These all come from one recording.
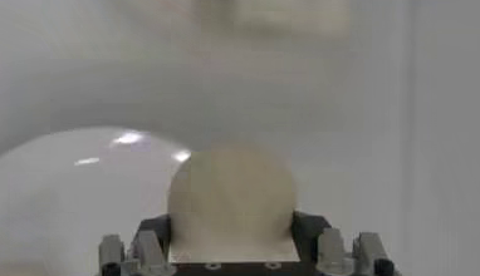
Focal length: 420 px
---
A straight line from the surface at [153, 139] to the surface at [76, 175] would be 78 mm long.
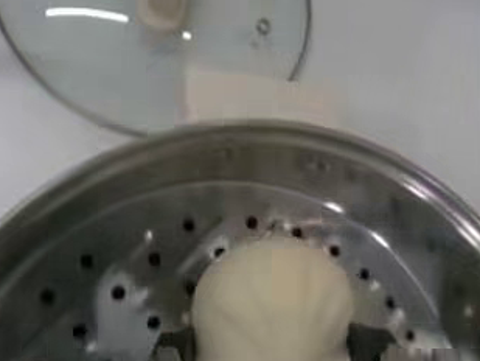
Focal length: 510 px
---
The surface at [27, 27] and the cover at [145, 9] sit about 100 mm from each other.
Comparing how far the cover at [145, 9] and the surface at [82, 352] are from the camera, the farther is the cover at [145, 9].
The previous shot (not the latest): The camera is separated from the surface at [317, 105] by 484 mm.
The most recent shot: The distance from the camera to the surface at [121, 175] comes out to 230 mm.
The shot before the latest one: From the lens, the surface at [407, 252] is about 525 mm away.
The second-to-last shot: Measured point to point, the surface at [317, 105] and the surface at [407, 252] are 218 mm apart.
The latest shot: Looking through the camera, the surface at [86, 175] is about 213 mm away.
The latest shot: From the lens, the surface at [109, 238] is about 257 mm away.
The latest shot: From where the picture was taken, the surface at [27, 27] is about 429 mm away.
